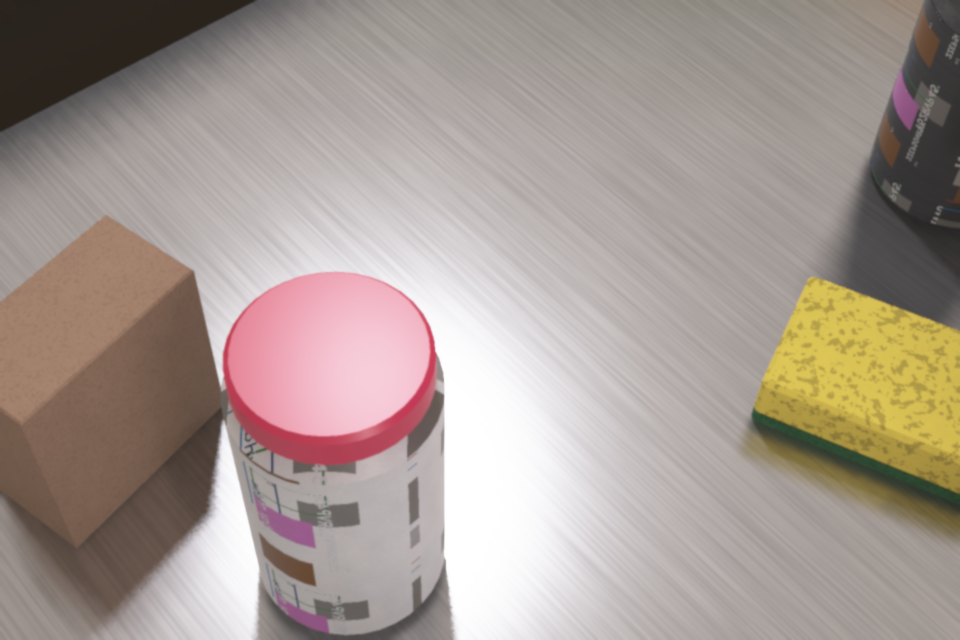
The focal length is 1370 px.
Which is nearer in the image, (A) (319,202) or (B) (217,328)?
(B) (217,328)

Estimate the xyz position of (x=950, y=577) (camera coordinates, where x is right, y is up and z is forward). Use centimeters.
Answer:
(18.1, -9.9, 52.8)

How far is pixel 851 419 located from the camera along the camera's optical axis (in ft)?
1.767

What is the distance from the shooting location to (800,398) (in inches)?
21.41

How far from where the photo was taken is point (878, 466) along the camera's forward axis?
0.552m

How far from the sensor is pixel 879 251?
626 millimetres

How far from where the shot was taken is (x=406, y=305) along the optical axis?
432 millimetres

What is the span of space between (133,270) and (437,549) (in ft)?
0.489

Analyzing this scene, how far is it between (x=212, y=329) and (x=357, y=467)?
0.643 feet

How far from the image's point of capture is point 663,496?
1.793ft

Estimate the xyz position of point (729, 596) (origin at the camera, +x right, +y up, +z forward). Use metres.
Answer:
(0.095, -0.105, 0.521)

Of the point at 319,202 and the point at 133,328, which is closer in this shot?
the point at 133,328

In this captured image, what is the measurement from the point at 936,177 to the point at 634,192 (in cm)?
13.5

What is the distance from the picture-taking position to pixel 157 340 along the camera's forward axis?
501mm

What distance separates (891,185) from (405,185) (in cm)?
22.5

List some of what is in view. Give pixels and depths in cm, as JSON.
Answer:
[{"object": "box", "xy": [99, 377], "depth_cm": 48.1}]

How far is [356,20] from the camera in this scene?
2.338 feet
